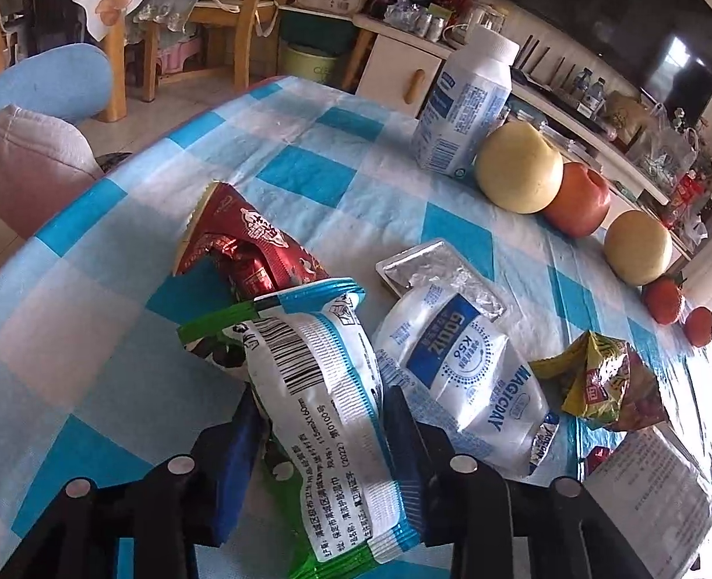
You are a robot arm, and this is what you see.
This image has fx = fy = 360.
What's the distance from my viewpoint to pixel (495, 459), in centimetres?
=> 12.5 centimetres
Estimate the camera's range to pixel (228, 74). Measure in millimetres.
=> 1419 millimetres
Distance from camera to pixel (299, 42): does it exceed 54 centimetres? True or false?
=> true
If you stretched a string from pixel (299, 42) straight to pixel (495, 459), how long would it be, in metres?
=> 1.495 metres
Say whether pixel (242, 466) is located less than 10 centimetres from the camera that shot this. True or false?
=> true
